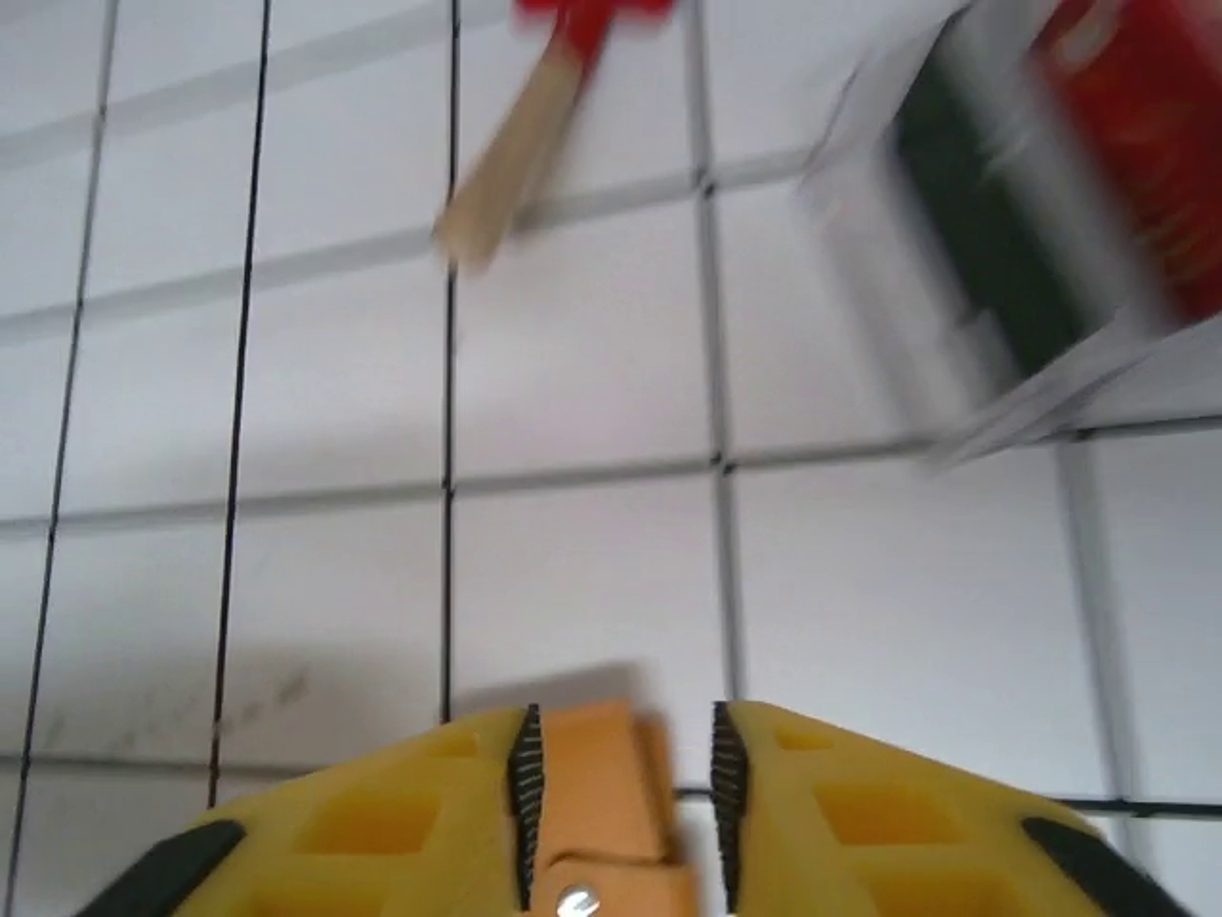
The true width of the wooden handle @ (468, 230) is 19 mm.
